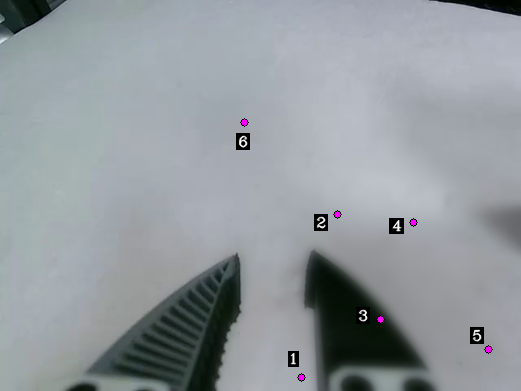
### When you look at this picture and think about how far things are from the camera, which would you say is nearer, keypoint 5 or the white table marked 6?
keypoint 5

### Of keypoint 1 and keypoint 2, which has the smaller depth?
keypoint 1

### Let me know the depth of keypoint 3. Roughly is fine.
9 cm

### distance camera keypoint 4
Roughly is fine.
23 cm

